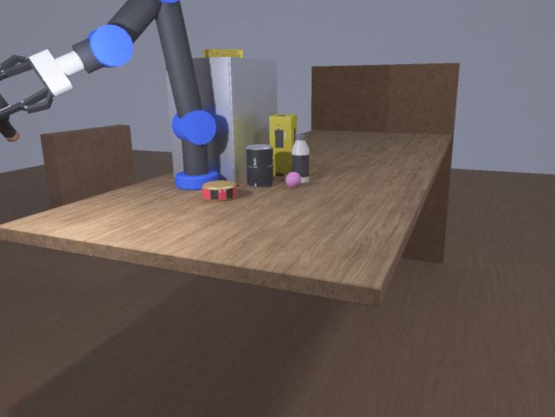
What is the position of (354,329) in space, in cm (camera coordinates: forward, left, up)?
(188.5, -32.6, -51.2)

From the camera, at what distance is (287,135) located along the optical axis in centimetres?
131.1

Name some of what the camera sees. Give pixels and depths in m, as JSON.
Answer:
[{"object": "can", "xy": [219, 191], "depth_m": 1.066}, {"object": "bottle", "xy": [300, 158], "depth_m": 1.243}, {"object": "sponge", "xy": [222, 53], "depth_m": 1.329}]

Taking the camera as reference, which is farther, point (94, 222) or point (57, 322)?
point (57, 322)

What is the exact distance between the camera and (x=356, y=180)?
1288mm

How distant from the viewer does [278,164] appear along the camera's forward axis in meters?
1.342

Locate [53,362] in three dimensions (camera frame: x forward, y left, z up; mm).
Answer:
(1717, 847, -579)

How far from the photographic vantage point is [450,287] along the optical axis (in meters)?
2.247

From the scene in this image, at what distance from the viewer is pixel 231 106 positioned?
1.219 m

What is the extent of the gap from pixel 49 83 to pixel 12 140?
0.210 metres

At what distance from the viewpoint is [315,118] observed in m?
2.622

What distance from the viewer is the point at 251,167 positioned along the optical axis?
119.3cm

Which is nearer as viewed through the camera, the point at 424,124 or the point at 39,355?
the point at 39,355

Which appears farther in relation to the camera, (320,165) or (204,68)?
(320,165)

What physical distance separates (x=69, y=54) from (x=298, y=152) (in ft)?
1.993

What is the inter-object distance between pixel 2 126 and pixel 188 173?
435mm

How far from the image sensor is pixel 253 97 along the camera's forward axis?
1.319m

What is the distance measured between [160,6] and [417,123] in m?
1.694
